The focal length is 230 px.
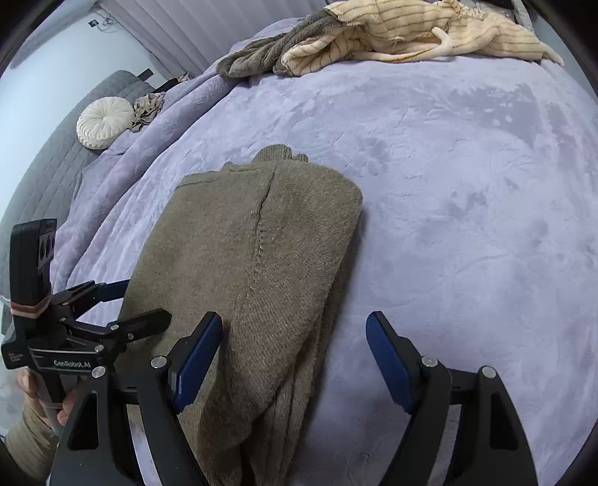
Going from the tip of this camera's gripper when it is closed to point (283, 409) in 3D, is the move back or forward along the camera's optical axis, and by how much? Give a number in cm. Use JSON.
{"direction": "back", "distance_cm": 2.2}

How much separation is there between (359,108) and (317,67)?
0.20 meters

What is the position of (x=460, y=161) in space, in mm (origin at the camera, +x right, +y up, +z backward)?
(133, 75, -136)

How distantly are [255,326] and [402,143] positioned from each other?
0.595 feet

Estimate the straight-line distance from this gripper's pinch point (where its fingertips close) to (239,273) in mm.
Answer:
45

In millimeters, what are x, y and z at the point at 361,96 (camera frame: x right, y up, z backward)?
(76, 175, -201)

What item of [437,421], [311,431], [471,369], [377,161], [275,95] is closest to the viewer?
[437,421]

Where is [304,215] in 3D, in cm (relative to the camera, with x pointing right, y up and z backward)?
(0.7, 2.5, -14.2)

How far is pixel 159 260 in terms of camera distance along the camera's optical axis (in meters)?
0.19

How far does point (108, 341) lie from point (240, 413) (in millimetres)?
98

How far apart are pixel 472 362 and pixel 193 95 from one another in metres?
0.67

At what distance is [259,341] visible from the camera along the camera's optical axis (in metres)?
0.12

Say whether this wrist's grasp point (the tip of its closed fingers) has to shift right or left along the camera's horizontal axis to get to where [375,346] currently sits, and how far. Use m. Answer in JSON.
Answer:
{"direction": "right", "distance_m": 0.038}

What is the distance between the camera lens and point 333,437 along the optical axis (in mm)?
103

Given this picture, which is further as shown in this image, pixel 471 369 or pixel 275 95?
pixel 275 95

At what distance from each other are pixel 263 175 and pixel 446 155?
0.15m

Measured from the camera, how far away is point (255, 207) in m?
0.16

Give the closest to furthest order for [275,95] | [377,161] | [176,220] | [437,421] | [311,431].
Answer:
[437,421], [311,431], [377,161], [176,220], [275,95]

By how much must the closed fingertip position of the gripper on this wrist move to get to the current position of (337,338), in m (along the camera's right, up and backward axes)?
(0.026, -0.014, -0.003)

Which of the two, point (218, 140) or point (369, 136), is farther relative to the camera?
point (218, 140)

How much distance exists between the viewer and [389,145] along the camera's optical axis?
0.17m

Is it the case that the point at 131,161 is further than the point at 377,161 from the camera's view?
Yes

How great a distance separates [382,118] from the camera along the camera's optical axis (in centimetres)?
18.2

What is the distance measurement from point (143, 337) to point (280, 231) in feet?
0.41

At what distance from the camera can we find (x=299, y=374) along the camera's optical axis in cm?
11.7

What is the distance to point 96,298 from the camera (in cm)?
17.6

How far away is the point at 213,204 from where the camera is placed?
19.5cm
